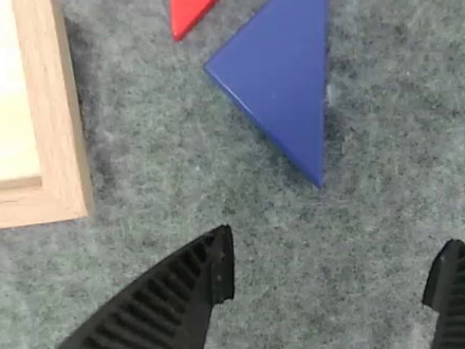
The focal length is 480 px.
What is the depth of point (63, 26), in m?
0.13
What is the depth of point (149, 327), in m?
0.09
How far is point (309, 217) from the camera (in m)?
0.15
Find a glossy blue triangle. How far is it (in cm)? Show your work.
Location: (272, 66)
Endpoints: (207, 63), (326, 67)
Size in the image = sqrt((326 - 207)^2 + (67 - 63)^2) = 119 px
Physical size ≈ 3.3 cm
Distance = focal length * physical size / size in the image = 480 * 3.3 / 119 = 13.3 cm
